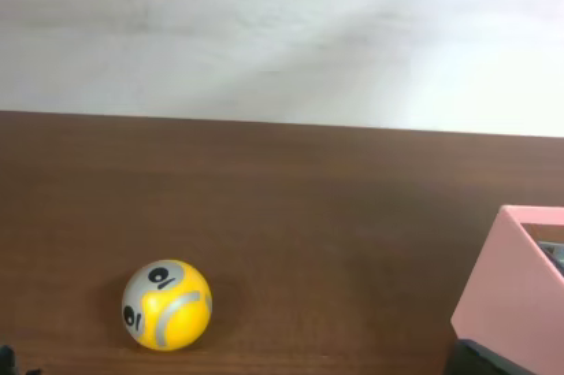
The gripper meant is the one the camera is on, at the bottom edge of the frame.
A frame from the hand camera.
Estimate the distance from the fingertips to the yellow ball at (167, 296).
about 18.5 centimetres
